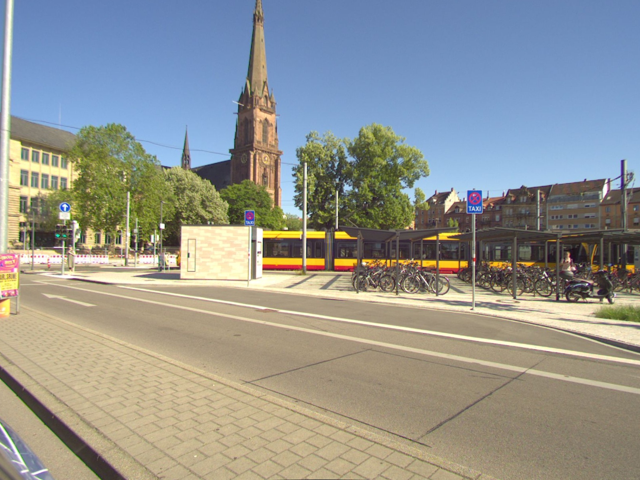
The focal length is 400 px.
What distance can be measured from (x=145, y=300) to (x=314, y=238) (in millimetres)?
19642

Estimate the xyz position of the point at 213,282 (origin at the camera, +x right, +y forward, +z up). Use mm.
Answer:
(-5497, 20636, -2116)

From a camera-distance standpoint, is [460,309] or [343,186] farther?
[343,186]

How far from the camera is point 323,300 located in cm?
1316

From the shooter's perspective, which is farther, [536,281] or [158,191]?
[158,191]

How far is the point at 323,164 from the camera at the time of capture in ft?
216

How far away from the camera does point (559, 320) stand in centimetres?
936

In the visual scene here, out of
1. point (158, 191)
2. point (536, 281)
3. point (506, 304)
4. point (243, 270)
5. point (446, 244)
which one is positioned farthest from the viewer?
point (158, 191)

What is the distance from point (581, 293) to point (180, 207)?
211ft

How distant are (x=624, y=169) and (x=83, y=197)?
233 feet

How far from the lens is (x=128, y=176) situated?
64.0 meters

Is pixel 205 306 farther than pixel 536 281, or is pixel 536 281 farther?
pixel 536 281

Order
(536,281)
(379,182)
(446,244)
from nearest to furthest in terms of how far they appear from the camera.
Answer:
(536,281) < (446,244) < (379,182)

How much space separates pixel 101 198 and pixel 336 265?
41282mm

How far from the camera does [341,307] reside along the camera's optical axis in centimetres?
1154

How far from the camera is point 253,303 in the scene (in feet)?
40.4

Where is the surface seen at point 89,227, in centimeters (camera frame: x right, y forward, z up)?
(-3855, 6724, 202)

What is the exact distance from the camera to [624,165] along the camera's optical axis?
2325 cm

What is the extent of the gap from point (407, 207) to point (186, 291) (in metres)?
48.1

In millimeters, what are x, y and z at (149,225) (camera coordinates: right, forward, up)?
(-31482, 74203, 2720)

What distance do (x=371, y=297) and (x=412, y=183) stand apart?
155ft

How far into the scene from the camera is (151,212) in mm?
63192

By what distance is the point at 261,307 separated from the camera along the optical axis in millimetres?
11582
